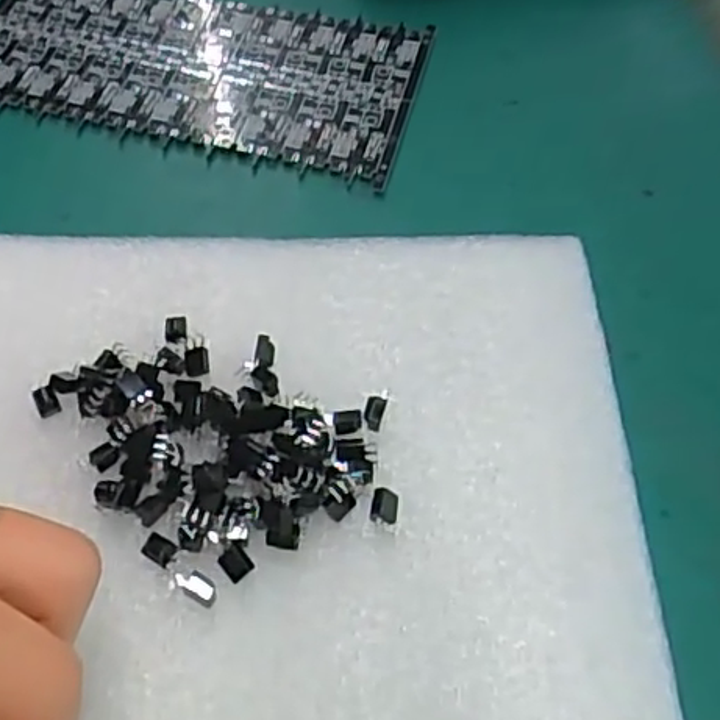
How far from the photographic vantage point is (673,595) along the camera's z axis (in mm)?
216

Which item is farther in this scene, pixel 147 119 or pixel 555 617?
pixel 147 119

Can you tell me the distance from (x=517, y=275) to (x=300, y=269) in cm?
5.9

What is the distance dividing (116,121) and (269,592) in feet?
0.55

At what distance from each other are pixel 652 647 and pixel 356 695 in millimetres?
62

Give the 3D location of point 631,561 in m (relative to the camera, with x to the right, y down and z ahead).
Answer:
(0.058, 0.043, 0.208)

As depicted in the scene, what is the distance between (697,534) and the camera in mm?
224

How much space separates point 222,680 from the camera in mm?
191

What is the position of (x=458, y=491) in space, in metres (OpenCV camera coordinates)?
(0.022, 0.030, 0.215)

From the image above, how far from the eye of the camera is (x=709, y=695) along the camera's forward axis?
20.5cm

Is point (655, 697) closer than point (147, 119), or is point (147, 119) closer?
point (655, 697)

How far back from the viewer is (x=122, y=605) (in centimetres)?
19.7

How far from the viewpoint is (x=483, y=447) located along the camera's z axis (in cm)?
22.1

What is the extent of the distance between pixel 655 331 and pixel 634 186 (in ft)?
0.17

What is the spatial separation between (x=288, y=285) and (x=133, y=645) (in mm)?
101

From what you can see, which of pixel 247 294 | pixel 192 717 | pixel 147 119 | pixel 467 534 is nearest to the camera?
pixel 192 717

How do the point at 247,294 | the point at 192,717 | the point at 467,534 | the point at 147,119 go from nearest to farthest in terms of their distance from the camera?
the point at 192,717
the point at 467,534
the point at 247,294
the point at 147,119

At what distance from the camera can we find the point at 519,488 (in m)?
0.22

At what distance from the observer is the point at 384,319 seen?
238 millimetres

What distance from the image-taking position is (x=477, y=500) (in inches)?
8.43

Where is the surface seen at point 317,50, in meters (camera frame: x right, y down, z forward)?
(-0.015, -0.111, 0.307)

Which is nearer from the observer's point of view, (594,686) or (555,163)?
(594,686)

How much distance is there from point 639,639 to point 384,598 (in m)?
0.05
